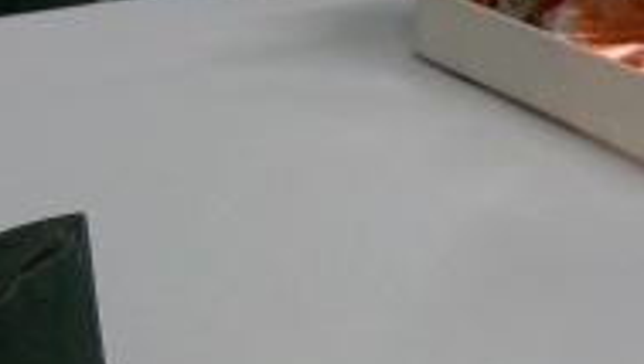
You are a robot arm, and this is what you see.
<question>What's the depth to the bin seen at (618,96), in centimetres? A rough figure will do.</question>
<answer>39</answer>
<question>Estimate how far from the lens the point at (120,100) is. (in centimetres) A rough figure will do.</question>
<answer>40</answer>
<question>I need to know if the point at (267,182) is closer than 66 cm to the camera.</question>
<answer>yes</answer>
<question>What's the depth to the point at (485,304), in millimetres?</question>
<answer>284</answer>
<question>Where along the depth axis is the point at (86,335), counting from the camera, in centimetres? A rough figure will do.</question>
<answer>8</answer>
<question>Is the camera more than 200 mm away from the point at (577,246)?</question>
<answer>yes</answer>
